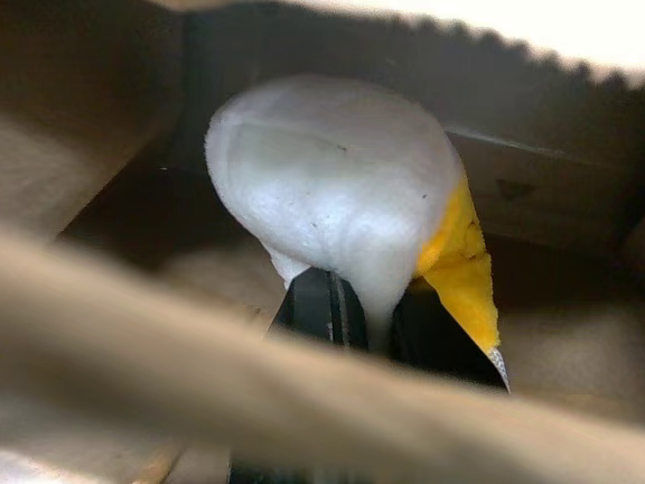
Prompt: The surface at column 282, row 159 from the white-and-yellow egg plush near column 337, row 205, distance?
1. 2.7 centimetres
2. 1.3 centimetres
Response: 2

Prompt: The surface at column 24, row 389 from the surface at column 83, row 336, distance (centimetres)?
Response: 1.6 centimetres.

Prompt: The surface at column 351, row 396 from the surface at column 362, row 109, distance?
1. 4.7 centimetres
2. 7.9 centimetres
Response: 1

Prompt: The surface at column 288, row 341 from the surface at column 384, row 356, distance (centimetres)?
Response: 1.7 centimetres.

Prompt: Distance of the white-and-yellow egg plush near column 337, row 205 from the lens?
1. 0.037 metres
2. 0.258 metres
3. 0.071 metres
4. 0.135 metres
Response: 3

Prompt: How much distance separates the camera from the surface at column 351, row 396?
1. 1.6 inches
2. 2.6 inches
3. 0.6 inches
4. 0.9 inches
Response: 2

